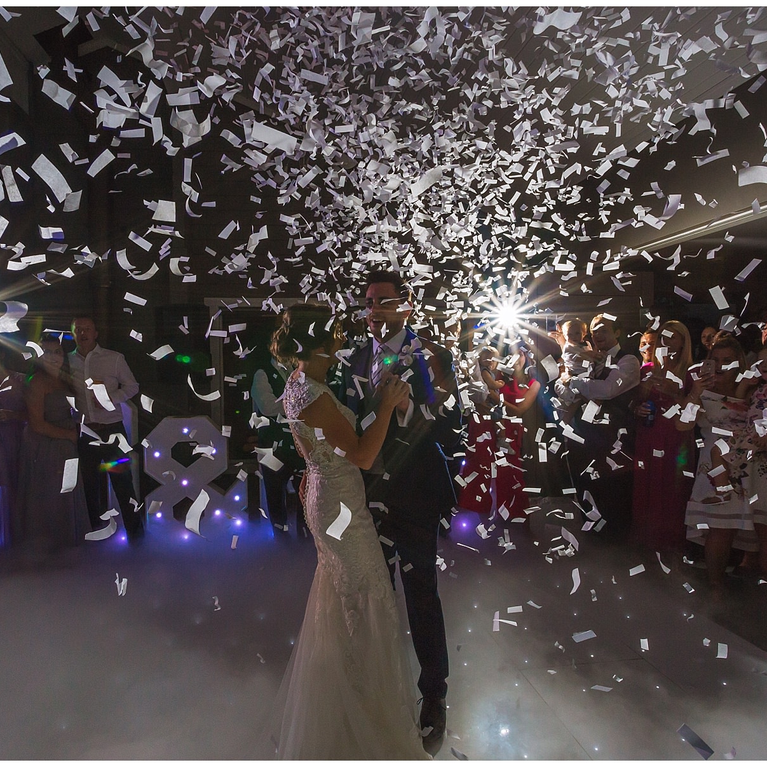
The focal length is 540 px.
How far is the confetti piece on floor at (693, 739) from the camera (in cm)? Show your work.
Endpoints: (679, 727), (710, 756)
True span ≈ 14.6 cm
Apparent span = √((710 − 679)² + (756 − 727)²) = 42 px
Distance = focal length × true span / apparent span = 540 × 14.6 / 42 = 187.7 cm
